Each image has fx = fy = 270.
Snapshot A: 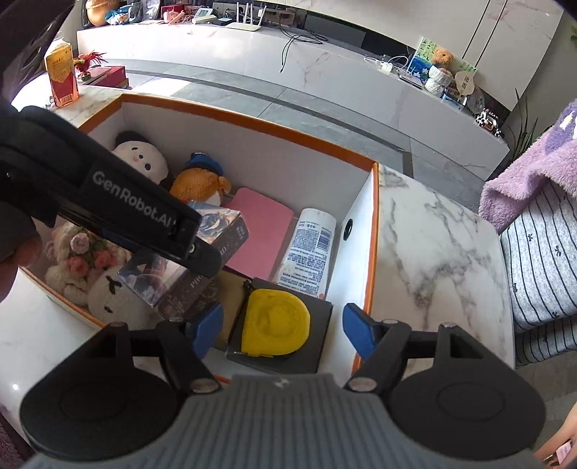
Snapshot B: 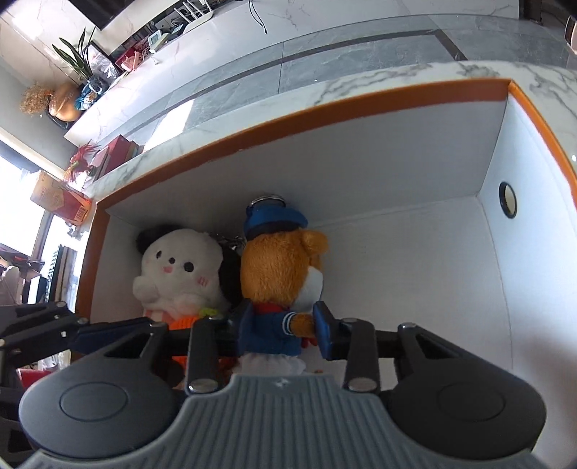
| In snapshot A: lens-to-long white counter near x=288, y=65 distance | 129.3 centimeters. |
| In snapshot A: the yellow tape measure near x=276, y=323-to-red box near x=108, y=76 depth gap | 47.1 centimeters. |
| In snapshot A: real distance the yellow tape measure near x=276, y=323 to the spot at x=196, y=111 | 20.9 centimeters. |
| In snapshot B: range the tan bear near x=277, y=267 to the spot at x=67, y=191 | 49.3 centimeters. |
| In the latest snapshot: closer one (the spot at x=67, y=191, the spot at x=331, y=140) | The spot at x=331, y=140. |
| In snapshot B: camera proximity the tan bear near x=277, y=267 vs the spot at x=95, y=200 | The tan bear near x=277, y=267. |
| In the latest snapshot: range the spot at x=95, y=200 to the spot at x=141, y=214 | 36.8 centimeters. |
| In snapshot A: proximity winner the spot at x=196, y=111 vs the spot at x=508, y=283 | The spot at x=196, y=111. |
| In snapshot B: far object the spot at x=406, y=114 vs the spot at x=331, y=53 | The spot at x=331, y=53. |
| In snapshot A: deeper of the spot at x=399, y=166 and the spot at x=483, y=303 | The spot at x=399, y=166. |
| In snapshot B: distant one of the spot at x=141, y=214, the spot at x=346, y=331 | The spot at x=141, y=214. |
